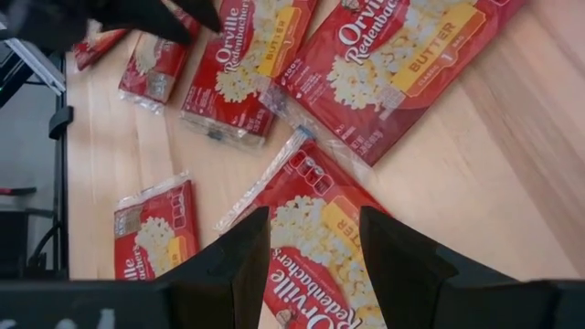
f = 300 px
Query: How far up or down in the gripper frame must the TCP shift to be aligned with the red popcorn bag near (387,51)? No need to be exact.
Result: Jog 58 millimetres up.
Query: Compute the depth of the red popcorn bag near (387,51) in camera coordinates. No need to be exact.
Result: Approximately 195 millimetres.
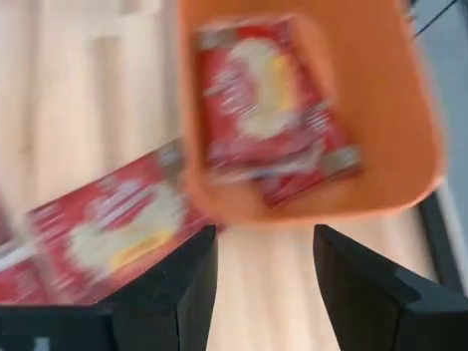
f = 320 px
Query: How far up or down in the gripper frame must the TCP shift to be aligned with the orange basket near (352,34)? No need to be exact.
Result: Jog 81 millimetres up.
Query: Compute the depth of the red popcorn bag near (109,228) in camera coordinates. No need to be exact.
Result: Approximately 309 millimetres.
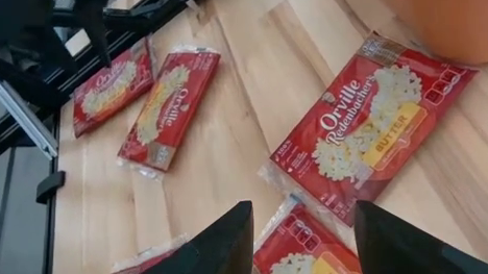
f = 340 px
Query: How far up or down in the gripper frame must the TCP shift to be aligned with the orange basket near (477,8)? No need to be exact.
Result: Jog 68 millimetres up.
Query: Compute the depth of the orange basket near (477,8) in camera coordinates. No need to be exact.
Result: Approximately 207 millimetres.
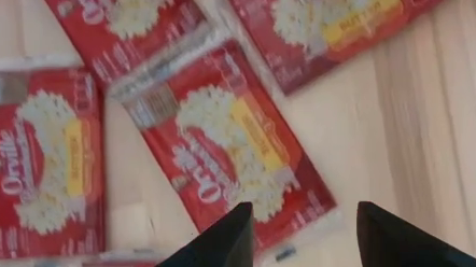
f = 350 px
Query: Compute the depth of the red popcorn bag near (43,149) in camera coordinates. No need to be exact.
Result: Approximately 285 millimetres.
